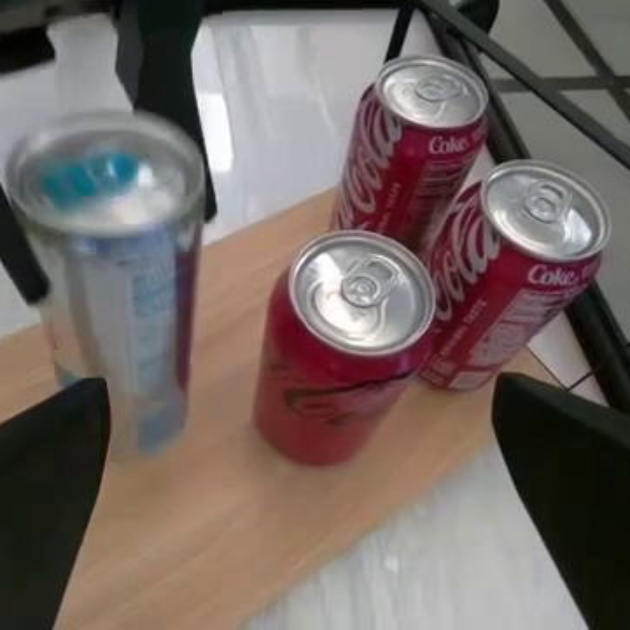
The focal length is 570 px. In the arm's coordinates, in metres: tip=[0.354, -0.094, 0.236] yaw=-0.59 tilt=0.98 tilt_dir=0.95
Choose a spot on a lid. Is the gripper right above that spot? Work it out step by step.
Lid: pixel (361, 282)
Spot straight below the gripper: (243, 590)
Offset right in the image ≈ 0.036 m
Offset up in the image ≈ 0.084 m
Image right, in the arm's axes = (cos(yaw), sin(yaw)) = (cos(-0.59), sin(-0.59)) = (0.831, -0.556)
Image up, in the arm's axes = (-sin(yaw), cos(yaw)) = (0.556, 0.831)
Move = offset right × image right + offset up × image up = 0.036 × (0.831, -0.556) + 0.084 × (0.556, 0.831) = (0.077, 0.050) m
New position = tip + move = (0.354, -0.094) + (0.077, 0.050) = (0.431, -0.044) m
Length of the move = √(0.077² + 0.050²) = 0.092 m
Lined up (within 0.02 m)? 0.092 ≥ 0.02, so no
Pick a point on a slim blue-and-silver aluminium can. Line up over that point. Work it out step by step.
Slim blue-and-silver aluminium can: pixel (104, 174)
Spot straight below the gripper: (243, 590)
Offset right in the image ≈ -0.049 m
Offset up in the image ≈ 0.071 m
Image right, in the arm's axes = (cos(yaw), sin(yaw)) = (cos(-0.59), sin(-0.59)) = (0.831, -0.556)
Image up, in the arm's axes = (-sin(yaw), cos(yaw)) = (0.556, 0.831)
Move = offset right × image right + offset up × image up = -0.049 × (0.831, -0.556) + 0.071 × (0.556, 0.831) = (-0.001, 0.086) m
New position = tip + move = (0.354, -0.094) + (-0.001, 0.086) = (0.353, -0.008) m
Length of the move = √((-0.001)² + 0.086²) = 0.086 m
Lined up before moving (within 0.02 m)? 0.086 ≥ 0.02, so no
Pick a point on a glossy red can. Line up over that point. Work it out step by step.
Glossy red can: pixel (419, 130)
Spot straight below the gripper: (243, 590)
Offset right in the image ≈ 0.073 m
Offset up in the image ≈ 0.173 m
Image right, in the arm's axes = (cos(yaw), sin(yaw)) = (cos(-0.59), sin(-0.59)) = (0.831, -0.556)
Image up, in the arm's axes = (-sin(yaw), cos(yaw)) = (0.556, 0.831)
Move = offset right × image right + offset up × image up = 0.073 × (0.831, -0.556) + 0.173 × (0.556, 0.831) = (0.157, 0.103) m
New position = tip + move = (0.354, -0.094) + (0.157, 0.103) = (0.511, 0.009) m
Length of the move = √(0.157² + 0.103²) = 0.188 m
Lined up before moving (within 0.02 m)? 0.188 ≥ 0.02, so no
